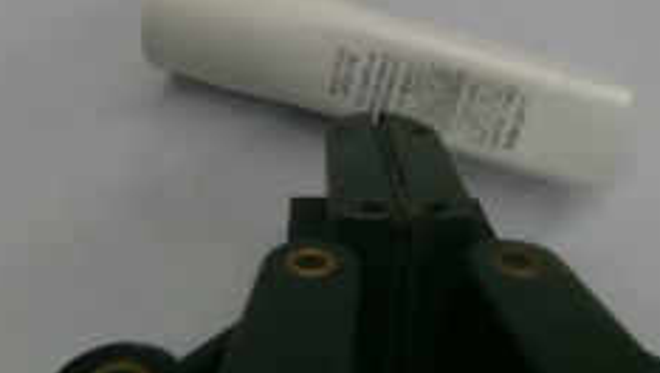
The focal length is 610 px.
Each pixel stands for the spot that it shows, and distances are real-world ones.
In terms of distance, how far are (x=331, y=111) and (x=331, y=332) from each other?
66 mm

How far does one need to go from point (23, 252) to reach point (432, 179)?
0.265ft

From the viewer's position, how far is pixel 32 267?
0.116 metres

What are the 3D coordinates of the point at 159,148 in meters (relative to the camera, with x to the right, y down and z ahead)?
(-0.035, -0.008, 0.126)

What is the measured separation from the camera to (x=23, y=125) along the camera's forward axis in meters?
0.127

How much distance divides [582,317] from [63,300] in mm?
90

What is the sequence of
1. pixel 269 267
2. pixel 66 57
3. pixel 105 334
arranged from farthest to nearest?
pixel 66 57
pixel 105 334
pixel 269 267

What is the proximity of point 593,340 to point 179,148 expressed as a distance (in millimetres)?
89

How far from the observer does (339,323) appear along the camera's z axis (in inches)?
2.46

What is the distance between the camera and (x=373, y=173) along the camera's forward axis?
85mm

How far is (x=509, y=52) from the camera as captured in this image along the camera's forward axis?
0.118 metres

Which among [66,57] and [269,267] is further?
[66,57]

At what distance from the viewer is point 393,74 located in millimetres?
105

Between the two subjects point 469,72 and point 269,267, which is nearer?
point 269,267

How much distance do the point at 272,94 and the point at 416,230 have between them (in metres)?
0.058

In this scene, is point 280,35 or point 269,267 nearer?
point 269,267

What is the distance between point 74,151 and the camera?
0.411ft

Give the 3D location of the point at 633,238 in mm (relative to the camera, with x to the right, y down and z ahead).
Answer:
(59, 10, 122)

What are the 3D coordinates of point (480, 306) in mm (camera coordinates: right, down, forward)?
(17, 13, 69)

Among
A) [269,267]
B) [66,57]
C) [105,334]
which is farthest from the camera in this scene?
[66,57]

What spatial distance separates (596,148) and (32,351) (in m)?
0.110

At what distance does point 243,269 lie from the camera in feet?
0.385

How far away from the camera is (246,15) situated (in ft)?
0.383
